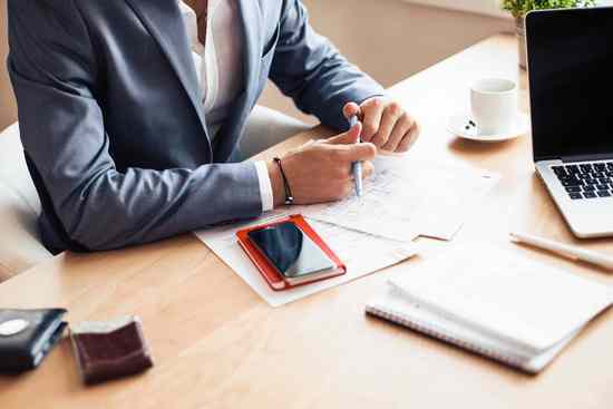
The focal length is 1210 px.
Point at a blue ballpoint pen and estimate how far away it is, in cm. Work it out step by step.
Position in the image: (357, 164)
Edges: (353, 115), (359, 196)
Size in pixels = sqrt((359 - 353)**2 + (196 - 115)**2) = 81 px
True size ~ 12.3 cm
Distance from the camera = focal length * true size / size in pixels = 1210 * 12.3 / 81 = 183.7 cm
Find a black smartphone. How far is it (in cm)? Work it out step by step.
Position in the image: (293, 253)
Edges: (254, 230), (330, 275)
Size in pixels = sqrt((330 - 254)**2 + (275 - 230)**2) = 88 px
True size ~ 12.1 cm
Distance from the camera = focal length * true size / size in pixels = 1210 * 12.1 / 88 = 166.4 cm
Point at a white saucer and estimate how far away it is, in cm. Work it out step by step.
Position in the image: (475, 134)
Edges: (447, 127), (528, 129)
Size in pixels = sqrt((528 - 447)**2 + (129 - 127)**2) = 81 px
True size ~ 13.6 cm
Distance from the camera = focal length * true size / size in pixels = 1210 * 13.6 / 81 = 203.2 cm
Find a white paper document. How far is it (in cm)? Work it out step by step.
Position in the image: (333, 235)
Edges: (215, 253), (416, 251)
Size in pixels = sqrt((416 - 215)**2 + (253 - 251)**2) = 201 px
True size ~ 28.0 cm
Distance from the camera = focal length * true size / size in pixels = 1210 * 28.0 / 201 = 168.6 cm
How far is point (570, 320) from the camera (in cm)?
149.2
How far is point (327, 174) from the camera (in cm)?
181.2
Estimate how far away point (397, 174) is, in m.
1.899
